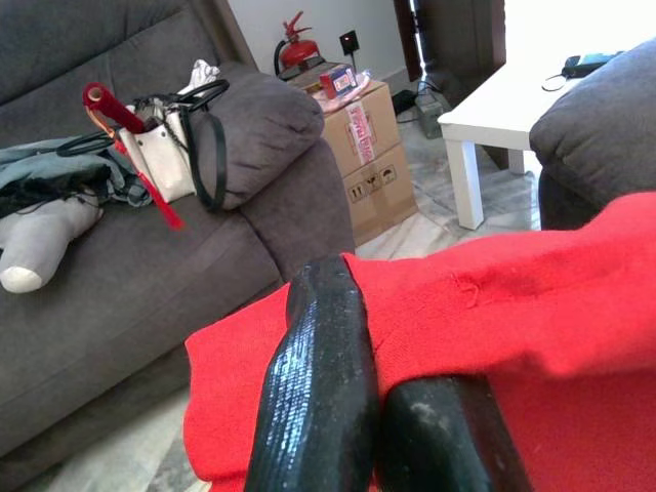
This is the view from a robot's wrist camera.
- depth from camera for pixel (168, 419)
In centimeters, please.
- About 98.3 cm.
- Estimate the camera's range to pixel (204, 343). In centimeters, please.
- 11.3 cm.
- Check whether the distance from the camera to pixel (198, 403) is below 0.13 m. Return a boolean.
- true
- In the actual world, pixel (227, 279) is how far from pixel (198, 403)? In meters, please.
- Looks like 0.753 m.
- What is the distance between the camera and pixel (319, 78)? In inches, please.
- Pixel (319, 78) sits about 43.1 in away.
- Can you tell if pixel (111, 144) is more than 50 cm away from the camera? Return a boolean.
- true
